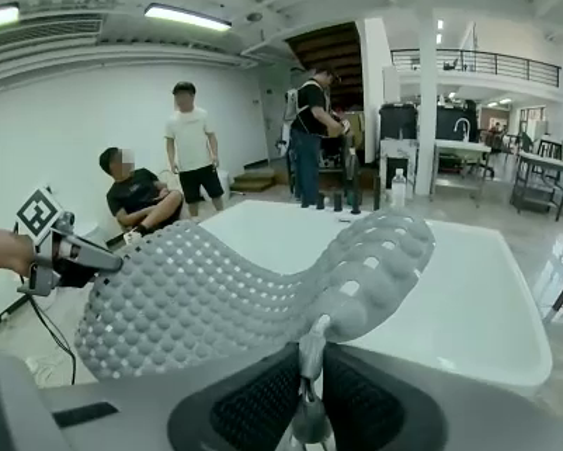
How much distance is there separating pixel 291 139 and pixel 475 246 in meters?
2.293

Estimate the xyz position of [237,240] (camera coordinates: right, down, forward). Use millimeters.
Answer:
(-218, 76, 1059)

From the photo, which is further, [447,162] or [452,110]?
[447,162]

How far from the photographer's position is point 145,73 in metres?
2.705

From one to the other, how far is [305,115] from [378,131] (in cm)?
189.3

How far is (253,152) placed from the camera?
5039 millimetres

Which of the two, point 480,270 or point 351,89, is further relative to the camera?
point 351,89

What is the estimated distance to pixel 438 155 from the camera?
92.06 inches

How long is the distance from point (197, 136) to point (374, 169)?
8.304ft

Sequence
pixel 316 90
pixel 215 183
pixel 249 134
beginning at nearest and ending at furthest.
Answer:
pixel 316 90 < pixel 215 183 < pixel 249 134

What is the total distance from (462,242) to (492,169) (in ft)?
10.761

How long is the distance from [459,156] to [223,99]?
14.242 feet

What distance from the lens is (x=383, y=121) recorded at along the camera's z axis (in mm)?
2922

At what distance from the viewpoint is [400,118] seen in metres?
2.729

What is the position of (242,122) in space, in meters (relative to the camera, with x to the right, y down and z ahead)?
(-0.916, -2.302, 4.587)

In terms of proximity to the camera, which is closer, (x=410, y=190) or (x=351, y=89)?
(x=410, y=190)

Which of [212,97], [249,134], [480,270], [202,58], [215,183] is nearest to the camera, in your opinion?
[480,270]

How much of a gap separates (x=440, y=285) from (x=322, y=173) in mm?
3323

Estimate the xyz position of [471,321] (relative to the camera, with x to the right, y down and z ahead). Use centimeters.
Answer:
(48.0, 24.2, 38.2)

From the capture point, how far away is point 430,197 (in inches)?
101.44

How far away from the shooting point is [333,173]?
356.3 cm

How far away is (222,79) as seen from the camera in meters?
3.894

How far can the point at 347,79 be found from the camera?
12.353ft
